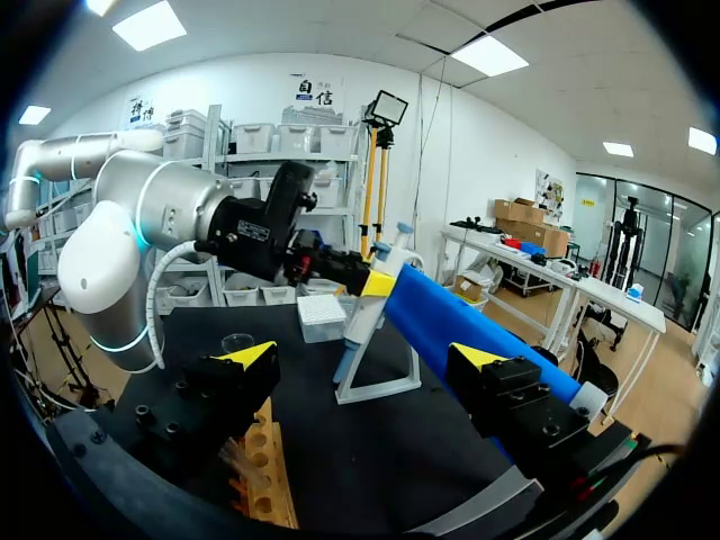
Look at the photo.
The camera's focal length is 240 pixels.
Question: What's the depth to the white stand at (x=378, y=388)?
A. 0.87 m B. 0.40 m C. 4.19 m D. 1.91 m
Answer: B. 0.40 m

Question: depth of pixel (x=473, y=178)
A. 0.87 m B. 4.81 m C. 2.72 m D. 1.54 m
Answer: C. 2.72 m

Question: Which one is closer to the lens, pixel (x=404, y=123) or pixel (x=361, y=334), in this image?
A. pixel (x=404, y=123) B. pixel (x=361, y=334)
Answer: B. pixel (x=361, y=334)

Question: How far does pixel (x=433, y=270) lie from the point of view of this shot?
A. 1.87 m B. 2.93 m
Answer: B. 2.93 m

Question: Between pixel (x=271, y=313) and pixel (x=546, y=291), what's closest to the camera?
A. pixel (x=546, y=291) B. pixel (x=271, y=313)
Answer: B. pixel (x=271, y=313)

Question: What's the distance from my viewpoint to pixel (x=410, y=161)?
A. 1.02 m B. 0.67 m C. 1.57 m D. 2.40 m
Answer: D. 2.40 m

